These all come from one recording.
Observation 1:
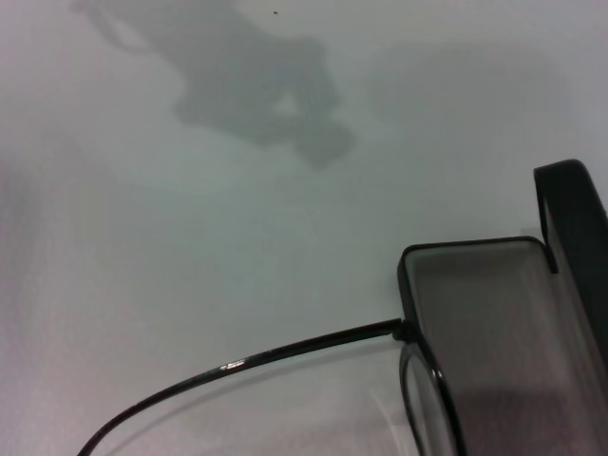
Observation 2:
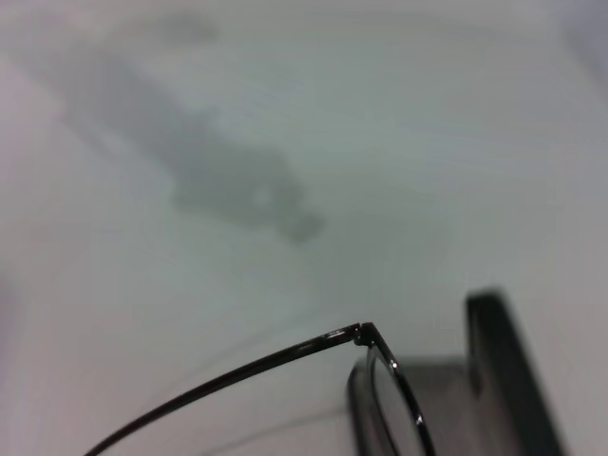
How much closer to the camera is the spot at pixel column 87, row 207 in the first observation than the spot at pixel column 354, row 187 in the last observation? 8.9 cm.
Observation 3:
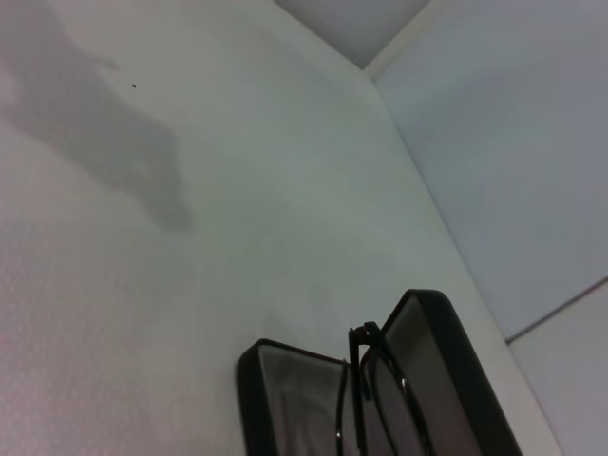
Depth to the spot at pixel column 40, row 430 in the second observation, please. 25.2 cm.
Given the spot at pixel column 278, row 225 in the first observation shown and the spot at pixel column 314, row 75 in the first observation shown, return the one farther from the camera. The spot at pixel column 314, row 75 in the first observation shown.
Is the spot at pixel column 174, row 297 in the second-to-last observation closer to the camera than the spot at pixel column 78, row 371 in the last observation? No.
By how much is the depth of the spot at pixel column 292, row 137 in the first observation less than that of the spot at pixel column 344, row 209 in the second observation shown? 6.1 cm.
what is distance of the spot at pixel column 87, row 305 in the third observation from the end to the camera 25.3 cm.
